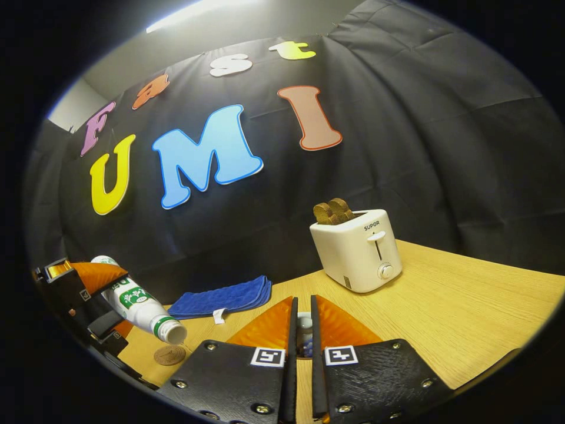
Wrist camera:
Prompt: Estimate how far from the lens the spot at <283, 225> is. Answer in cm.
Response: 55.3 centimetres.

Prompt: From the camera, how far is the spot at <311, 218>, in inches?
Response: 22.1 inches.

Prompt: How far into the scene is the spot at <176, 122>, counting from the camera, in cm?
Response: 54.2 centimetres.

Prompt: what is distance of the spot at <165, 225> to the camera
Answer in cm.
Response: 51.9 centimetres.

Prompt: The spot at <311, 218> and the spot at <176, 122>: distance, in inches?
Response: 24.9 inches.

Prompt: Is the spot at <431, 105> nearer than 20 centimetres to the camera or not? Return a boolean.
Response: False

